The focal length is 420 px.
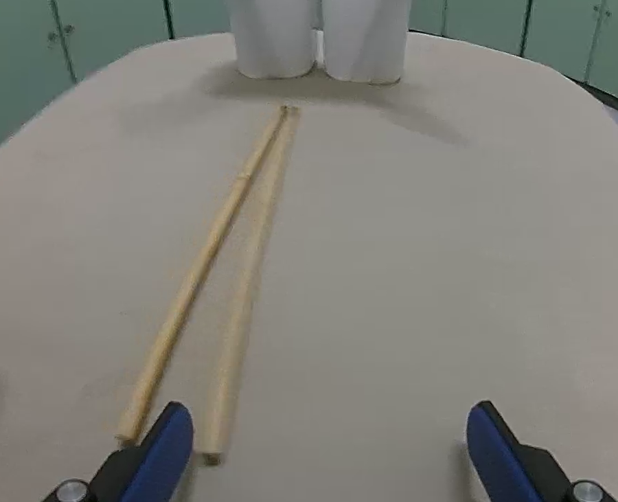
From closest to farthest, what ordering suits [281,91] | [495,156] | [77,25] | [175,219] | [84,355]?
[84,355] < [175,219] < [495,156] < [281,91] < [77,25]

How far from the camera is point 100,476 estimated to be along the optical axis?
0.075 m

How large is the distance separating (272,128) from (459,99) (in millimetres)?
151

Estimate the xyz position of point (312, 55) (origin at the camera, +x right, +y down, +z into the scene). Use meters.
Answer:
(0.002, -0.171, 0.339)

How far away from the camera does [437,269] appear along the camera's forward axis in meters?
0.172

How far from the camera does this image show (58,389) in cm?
13.8

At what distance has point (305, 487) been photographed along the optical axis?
11.1 cm

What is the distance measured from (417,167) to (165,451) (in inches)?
7.66

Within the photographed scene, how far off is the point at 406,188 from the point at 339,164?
42mm

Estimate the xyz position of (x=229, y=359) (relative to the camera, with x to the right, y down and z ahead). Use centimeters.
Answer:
(-2.9, 3.9, 14.6)

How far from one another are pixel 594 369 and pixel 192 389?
0.152m

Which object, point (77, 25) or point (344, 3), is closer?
point (344, 3)

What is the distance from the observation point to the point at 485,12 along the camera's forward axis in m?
1.826

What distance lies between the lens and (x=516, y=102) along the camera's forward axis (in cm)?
30.3

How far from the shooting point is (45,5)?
1.018m

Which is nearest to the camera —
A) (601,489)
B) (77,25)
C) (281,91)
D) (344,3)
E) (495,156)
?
(601,489)

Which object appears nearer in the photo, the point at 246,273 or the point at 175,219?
the point at 246,273

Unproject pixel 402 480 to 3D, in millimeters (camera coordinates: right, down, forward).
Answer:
(28, 68, 111)

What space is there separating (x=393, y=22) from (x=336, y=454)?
0.984 feet

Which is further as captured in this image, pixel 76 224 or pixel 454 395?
pixel 76 224

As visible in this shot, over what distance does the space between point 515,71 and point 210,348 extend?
1.283 ft

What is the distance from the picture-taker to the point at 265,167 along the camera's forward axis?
0.233m

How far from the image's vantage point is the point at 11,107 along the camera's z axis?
3.620ft
